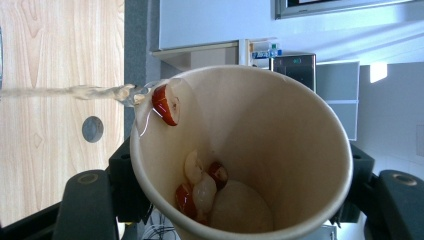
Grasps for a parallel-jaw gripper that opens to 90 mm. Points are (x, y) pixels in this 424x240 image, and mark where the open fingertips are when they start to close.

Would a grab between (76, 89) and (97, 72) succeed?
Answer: No

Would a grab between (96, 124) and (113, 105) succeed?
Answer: No

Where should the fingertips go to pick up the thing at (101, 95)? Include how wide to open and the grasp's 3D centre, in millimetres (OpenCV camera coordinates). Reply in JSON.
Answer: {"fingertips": [[94, 83], [98, 103]], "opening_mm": 37, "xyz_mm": [-211, -47, 397]}

